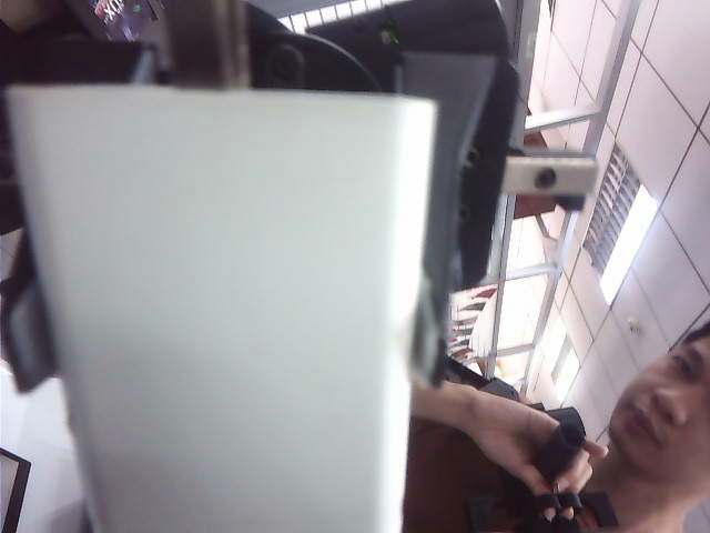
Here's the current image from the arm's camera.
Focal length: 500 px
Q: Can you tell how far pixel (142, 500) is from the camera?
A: Relative to the camera, pixel (142, 500) sits at a depth of 8.4 cm.
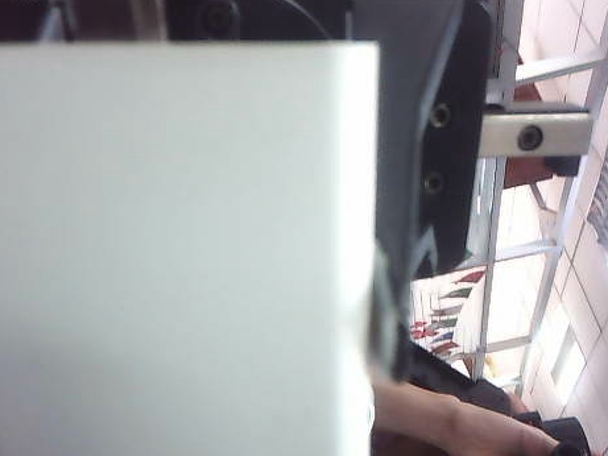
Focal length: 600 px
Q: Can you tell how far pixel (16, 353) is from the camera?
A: Relative to the camera, pixel (16, 353) sits at a depth of 8.0 cm.
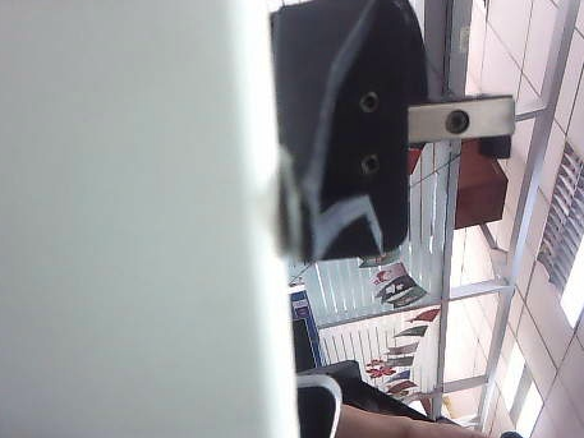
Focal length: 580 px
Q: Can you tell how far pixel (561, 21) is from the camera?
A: Relative to the camera, pixel (561, 21) sits at a depth of 206.0 cm.
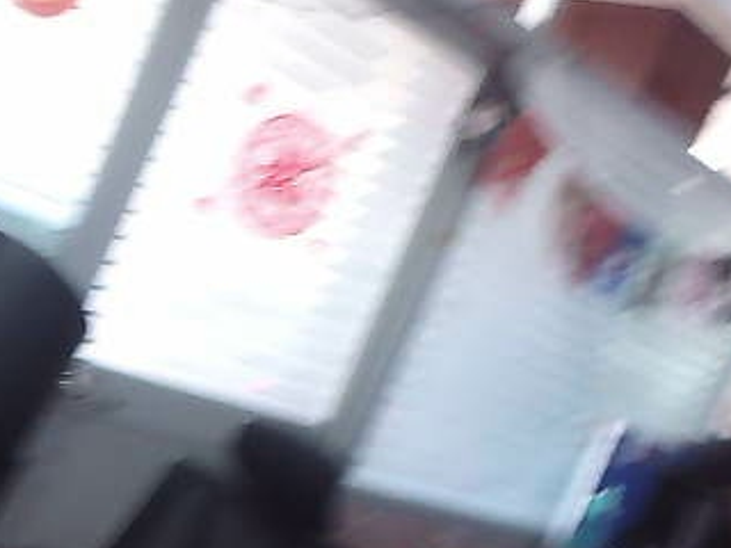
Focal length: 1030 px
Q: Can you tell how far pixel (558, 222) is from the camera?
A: Relative to the camera, pixel (558, 222) sits at a depth of 238.4 cm.
